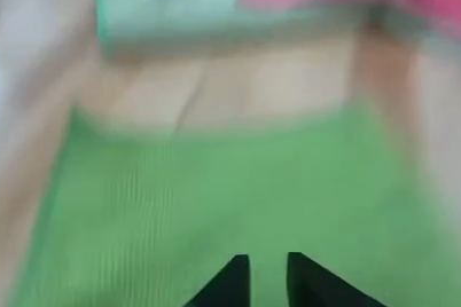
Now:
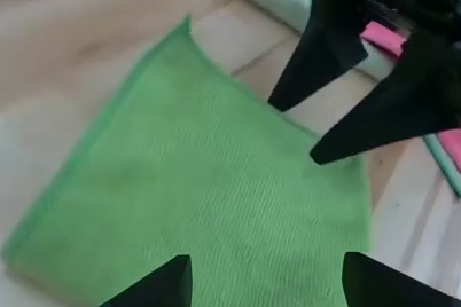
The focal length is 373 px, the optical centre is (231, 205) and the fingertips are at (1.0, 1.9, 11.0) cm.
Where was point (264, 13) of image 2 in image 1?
[171, 63]
